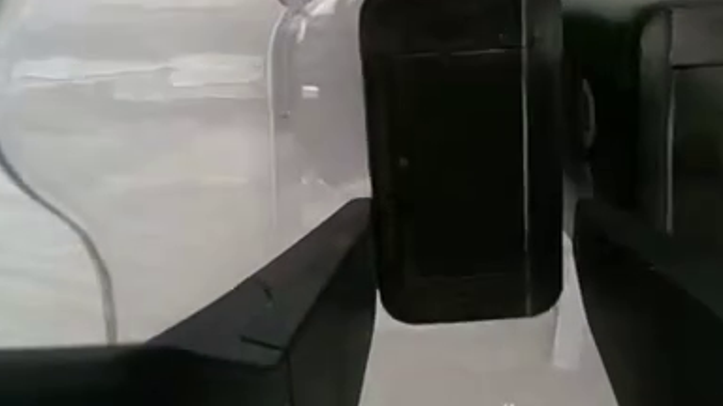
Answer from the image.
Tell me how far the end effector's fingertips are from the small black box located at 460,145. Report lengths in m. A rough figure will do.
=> 0.02 m, roughly.
